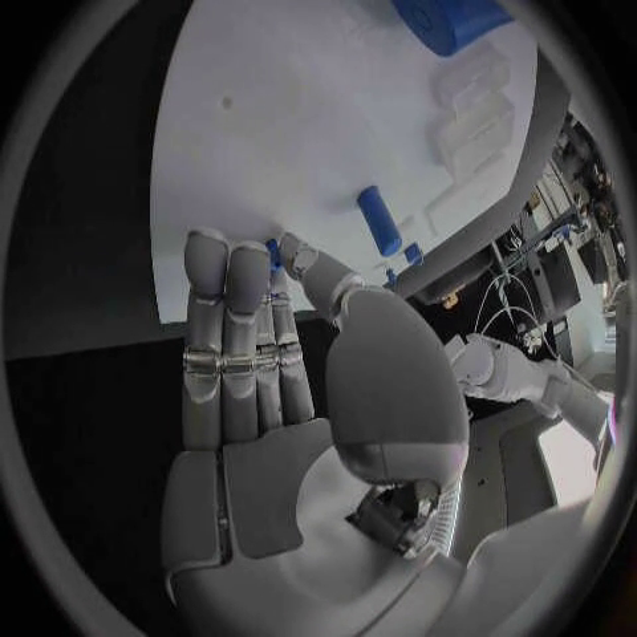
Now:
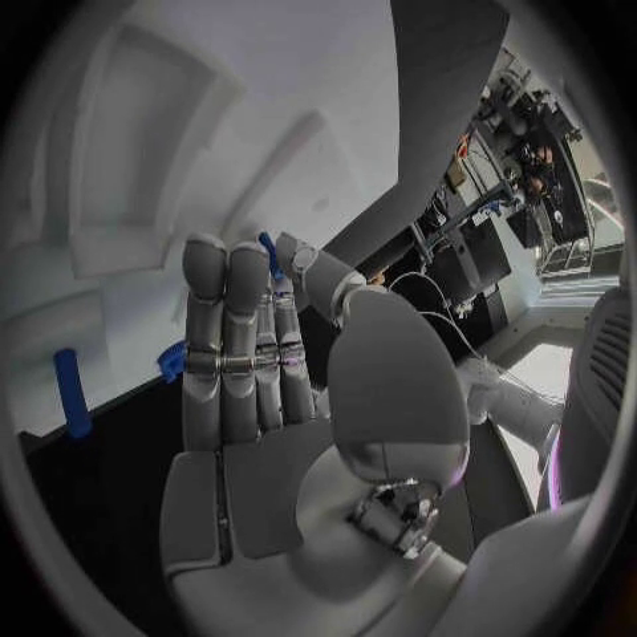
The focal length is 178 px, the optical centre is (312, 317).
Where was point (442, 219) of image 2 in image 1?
[518, 242]
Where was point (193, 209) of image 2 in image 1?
[455, 169]
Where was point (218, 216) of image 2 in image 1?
[454, 180]
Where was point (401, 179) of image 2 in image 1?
[507, 193]
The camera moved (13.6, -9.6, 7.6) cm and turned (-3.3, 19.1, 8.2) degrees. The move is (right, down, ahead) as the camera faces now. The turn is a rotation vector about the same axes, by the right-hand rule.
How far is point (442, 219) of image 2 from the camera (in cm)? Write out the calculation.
Match in image 1: (518, 242)
Lens distortion: too large to triangulate
Depth by eye ≈ 132.1 cm
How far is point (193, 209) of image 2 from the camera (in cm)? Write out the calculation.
Match in image 1: (455, 169)
Lens distortion: too large to triangulate
Depth by eye ≈ 7.1 cm
